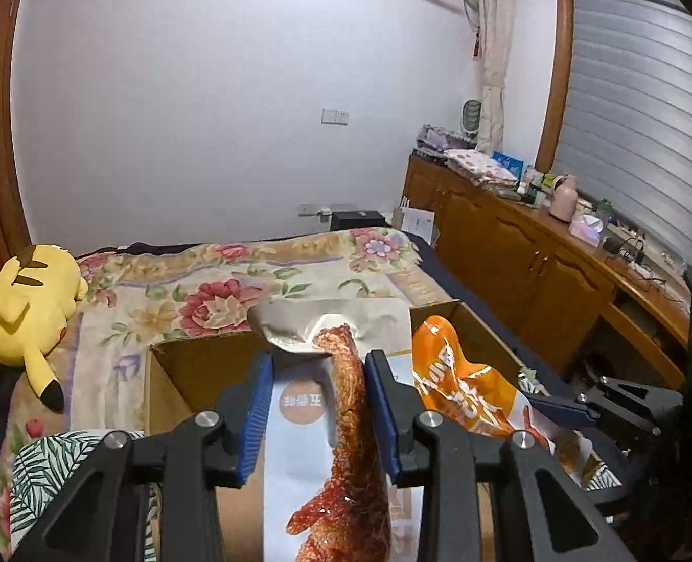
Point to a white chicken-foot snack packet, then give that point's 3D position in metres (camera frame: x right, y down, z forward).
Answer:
(325, 490), at (-0.006, 0.077, 0.097)

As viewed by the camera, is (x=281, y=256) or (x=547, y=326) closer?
(x=281, y=256)

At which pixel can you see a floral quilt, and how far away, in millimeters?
[232,275], 960 millimeters

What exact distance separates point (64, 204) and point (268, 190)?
1285mm

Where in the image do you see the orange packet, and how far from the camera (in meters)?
(462,387), 0.156 meters

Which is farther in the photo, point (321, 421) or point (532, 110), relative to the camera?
point (532, 110)

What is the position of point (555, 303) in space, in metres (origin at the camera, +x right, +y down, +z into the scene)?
(0.968, 0.103, 1.211)

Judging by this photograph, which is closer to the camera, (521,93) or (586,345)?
(586,345)

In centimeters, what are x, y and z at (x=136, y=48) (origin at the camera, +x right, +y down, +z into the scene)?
(-102.3, -117.8, 98.2)

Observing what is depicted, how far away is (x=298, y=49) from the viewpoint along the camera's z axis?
1.38 meters

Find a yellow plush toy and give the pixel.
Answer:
(26, 317)

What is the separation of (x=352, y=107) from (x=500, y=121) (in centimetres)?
95.7

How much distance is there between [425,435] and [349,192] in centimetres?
207.9

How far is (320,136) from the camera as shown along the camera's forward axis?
1745 millimetres

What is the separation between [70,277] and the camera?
62.6 cm

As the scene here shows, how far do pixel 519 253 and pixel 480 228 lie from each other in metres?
0.29

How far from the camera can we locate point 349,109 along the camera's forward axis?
1.71 metres

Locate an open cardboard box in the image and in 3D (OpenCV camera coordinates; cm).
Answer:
(202,362), at (-11.7, 6.8, 23.4)

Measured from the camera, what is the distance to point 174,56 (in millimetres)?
1112

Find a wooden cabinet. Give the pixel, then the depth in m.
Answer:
(528, 255), 1.330 m

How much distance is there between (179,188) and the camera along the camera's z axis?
60.86 inches

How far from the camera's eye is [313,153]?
5.876 feet

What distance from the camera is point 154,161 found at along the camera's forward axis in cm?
139.0
